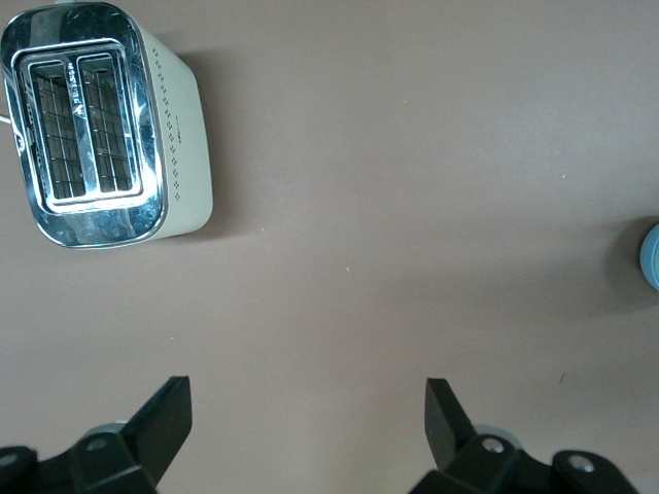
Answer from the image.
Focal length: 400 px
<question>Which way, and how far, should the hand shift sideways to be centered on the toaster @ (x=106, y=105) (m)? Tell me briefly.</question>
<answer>Measured left/right from the fingertips, the toaster @ (x=106, y=105) sits 0.244 meters to the left.</answer>
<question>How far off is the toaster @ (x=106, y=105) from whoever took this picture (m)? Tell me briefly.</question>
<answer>Seen from the camera, the toaster @ (x=106, y=105) lies at a depth of 0.444 meters.</answer>
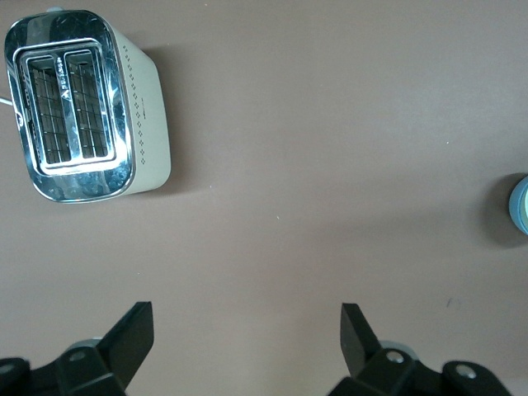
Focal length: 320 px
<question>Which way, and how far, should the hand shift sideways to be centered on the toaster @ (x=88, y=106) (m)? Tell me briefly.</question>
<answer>Measured left/right from the fingertips, the toaster @ (x=88, y=106) sits 0.246 meters to the left.</answer>
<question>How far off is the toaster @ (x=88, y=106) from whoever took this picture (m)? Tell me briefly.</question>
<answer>Seen from the camera, the toaster @ (x=88, y=106) lies at a depth of 0.455 meters.</answer>
